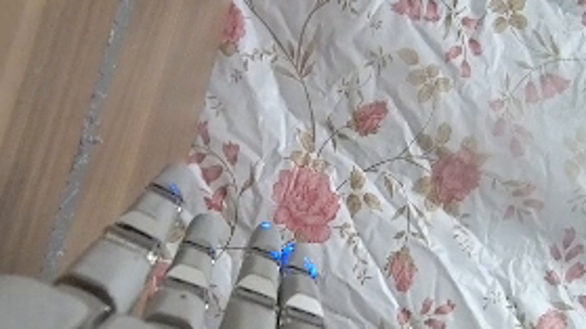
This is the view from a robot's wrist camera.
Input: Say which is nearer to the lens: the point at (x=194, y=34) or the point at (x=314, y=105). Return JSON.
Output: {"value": "point at (x=194, y=34)"}
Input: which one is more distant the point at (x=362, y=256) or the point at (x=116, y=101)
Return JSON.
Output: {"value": "point at (x=362, y=256)"}
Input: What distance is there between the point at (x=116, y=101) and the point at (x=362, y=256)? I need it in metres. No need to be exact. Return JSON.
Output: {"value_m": 0.32}
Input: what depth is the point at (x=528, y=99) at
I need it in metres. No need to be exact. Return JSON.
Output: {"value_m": 0.56}
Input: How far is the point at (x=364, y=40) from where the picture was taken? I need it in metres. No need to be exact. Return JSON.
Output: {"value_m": 0.56}
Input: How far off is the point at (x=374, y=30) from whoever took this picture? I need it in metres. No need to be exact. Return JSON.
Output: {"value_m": 0.56}
